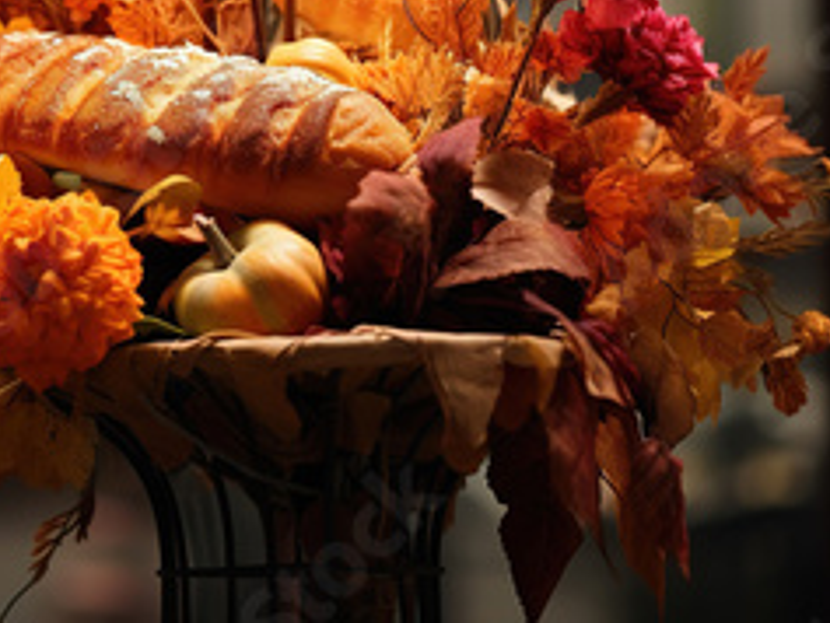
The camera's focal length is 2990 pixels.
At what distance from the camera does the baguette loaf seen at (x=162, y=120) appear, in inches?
59.7 inches

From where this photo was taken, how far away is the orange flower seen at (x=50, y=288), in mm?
1424 millimeters

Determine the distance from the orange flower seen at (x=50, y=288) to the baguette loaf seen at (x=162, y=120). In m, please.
0.133 meters

